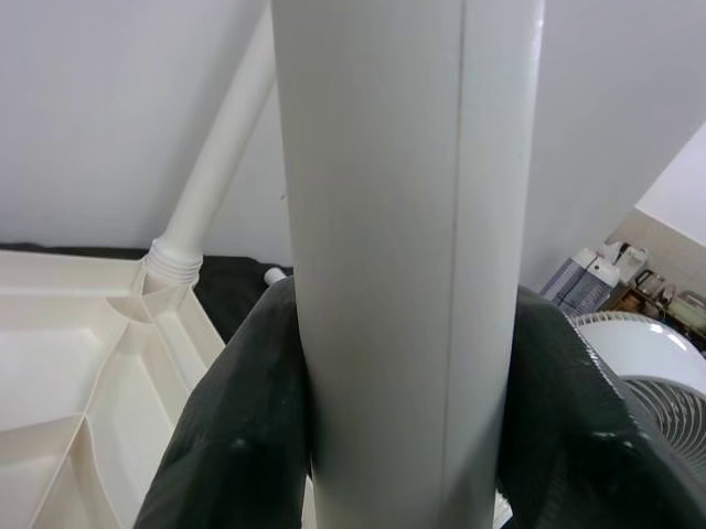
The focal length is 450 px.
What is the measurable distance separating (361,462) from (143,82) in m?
0.39

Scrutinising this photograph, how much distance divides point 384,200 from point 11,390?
1.104ft

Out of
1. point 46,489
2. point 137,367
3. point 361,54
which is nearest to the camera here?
point 361,54

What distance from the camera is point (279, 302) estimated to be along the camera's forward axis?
0.07 metres

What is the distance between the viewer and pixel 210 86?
16.16 inches

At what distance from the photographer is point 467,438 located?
6.4 cm

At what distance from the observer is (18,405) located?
285 millimetres

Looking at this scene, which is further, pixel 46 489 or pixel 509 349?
pixel 46 489

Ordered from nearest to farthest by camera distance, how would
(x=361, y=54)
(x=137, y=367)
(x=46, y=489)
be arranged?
1. (x=361, y=54)
2. (x=46, y=489)
3. (x=137, y=367)

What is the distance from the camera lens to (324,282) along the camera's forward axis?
61mm

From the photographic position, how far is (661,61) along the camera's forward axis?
0.85m

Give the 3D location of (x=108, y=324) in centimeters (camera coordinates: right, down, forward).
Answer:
(-20.9, 4.9, 37.6)

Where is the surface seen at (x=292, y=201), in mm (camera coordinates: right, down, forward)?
(-9, -9, 62)

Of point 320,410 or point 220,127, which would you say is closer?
point 320,410

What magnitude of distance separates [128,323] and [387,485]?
0.39 meters

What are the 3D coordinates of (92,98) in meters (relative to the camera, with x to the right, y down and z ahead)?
(-0.207, -0.132, 0.347)

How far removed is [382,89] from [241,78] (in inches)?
16.22

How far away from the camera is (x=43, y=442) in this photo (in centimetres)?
28.2

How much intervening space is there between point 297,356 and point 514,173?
0.131ft

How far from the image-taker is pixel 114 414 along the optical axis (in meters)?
0.32

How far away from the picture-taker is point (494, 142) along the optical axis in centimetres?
5.7

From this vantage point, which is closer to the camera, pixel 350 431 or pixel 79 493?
pixel 350 431
